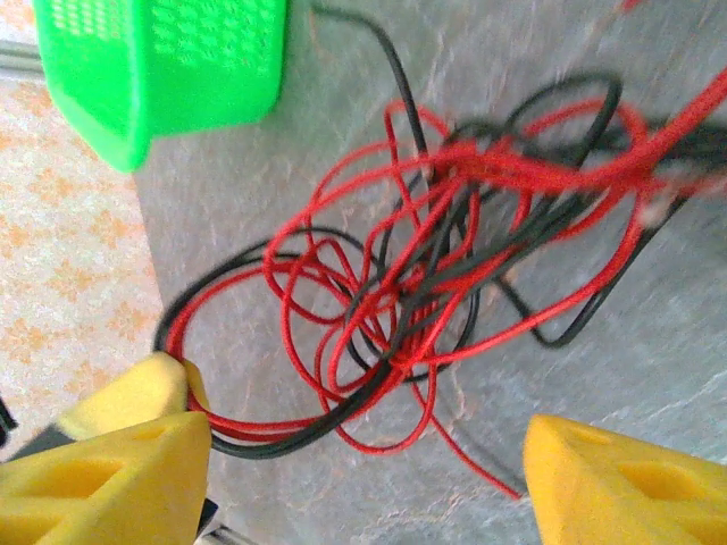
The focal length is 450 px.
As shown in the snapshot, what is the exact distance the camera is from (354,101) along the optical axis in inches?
9.25

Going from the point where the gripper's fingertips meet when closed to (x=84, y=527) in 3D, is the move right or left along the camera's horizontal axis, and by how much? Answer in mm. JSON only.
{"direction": "left", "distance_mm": 35}

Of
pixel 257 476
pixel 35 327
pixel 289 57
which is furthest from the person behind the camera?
pixel 35 327

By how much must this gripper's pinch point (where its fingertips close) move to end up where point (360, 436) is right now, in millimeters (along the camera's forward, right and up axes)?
(183, -5, -69)

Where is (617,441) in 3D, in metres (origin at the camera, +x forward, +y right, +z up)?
(0.077, 0.044, -0.030)

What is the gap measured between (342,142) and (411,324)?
132 millimetres

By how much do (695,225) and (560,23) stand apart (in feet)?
0.26

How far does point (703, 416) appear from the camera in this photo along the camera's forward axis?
133mm

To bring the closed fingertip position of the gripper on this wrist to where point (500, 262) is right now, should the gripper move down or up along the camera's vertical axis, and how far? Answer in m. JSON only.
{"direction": "up", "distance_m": 0.037}

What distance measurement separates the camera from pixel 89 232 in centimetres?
64.3

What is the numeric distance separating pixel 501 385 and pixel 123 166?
0.23 metres

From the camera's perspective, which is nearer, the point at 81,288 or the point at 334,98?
the point at 334,98

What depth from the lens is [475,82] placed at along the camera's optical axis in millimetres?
177

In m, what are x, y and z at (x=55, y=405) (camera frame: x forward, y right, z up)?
(0.565, -0.403, -0.176)

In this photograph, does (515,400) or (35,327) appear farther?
(35,327)

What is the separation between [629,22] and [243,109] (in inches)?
8.35

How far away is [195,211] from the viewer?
0.45 meters

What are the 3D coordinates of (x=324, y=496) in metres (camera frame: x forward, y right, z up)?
(0.325, -0.032, -0.168)

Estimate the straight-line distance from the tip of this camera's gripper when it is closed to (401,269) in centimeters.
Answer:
7.5

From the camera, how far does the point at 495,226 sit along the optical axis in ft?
0.59

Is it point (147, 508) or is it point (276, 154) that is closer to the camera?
point (147, 508)

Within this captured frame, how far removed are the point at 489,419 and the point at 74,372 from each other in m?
0.60

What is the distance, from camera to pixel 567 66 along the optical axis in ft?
0.49

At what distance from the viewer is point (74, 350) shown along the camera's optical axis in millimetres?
594

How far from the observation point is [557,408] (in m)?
0.17

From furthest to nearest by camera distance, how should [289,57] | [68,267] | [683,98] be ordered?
[68,267]
[289,57]
[683,98]

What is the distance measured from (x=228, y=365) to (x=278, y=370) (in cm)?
10.8
